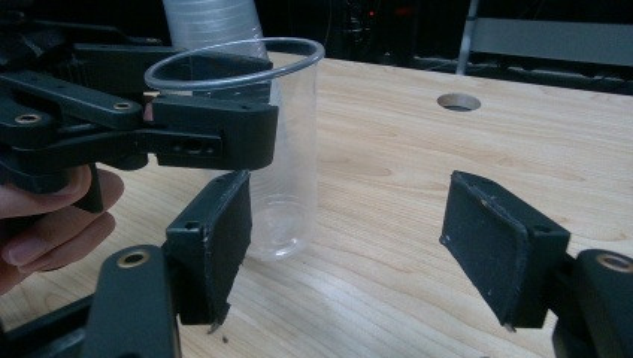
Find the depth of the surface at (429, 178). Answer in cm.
28.3 cm
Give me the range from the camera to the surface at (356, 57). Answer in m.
1.846 m
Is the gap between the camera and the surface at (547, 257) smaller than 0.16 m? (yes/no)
Yes
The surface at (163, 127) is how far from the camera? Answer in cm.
10.3 cm
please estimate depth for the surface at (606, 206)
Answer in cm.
24.2 cm
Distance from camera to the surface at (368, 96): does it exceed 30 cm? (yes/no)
Yes
